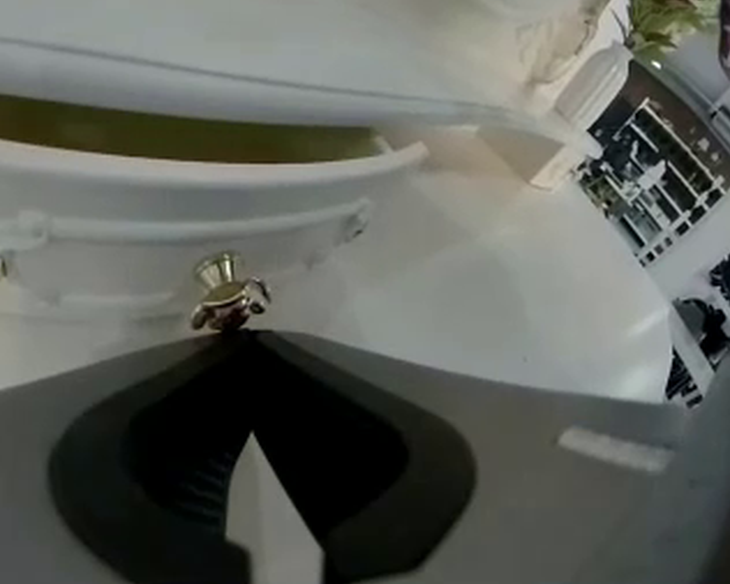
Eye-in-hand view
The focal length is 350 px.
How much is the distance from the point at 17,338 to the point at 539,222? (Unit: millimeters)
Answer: 461 millimeters
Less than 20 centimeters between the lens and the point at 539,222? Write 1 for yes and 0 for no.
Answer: 0
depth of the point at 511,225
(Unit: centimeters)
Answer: 35.8 centimeters
